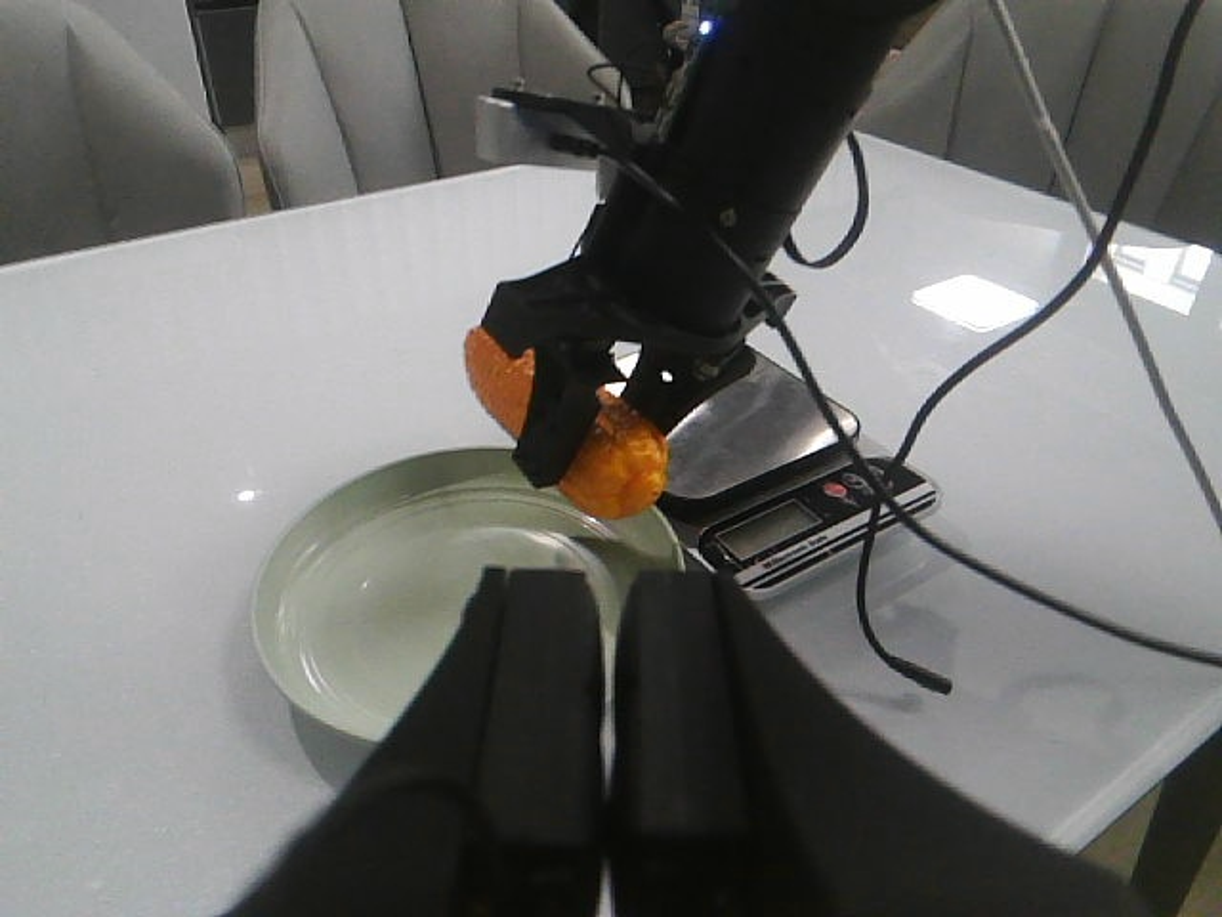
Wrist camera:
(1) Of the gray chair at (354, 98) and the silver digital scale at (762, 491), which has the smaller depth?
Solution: The silver digital scale.
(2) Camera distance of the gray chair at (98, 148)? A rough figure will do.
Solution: About 101 centimeters.
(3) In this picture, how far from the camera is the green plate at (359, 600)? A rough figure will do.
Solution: About 45 centimeters.
